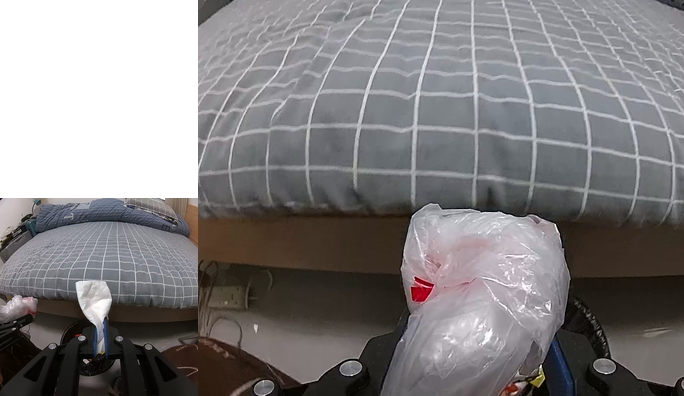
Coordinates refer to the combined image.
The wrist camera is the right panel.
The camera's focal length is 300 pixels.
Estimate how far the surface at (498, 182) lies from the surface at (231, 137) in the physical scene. That's roughly 26.7 centimetres.
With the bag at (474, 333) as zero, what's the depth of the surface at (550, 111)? It's 17.8 centimetres deeper.
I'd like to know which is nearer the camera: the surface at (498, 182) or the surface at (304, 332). The surface at (498, 182), I think.
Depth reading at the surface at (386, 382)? Close to 6.4 centimetres.
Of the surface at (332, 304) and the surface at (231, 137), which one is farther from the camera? That would be the surface at (332, 304).
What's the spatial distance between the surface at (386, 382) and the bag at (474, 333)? It's about 2.6 centimetres.
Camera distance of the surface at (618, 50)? 34.2 centimetres, roughly.
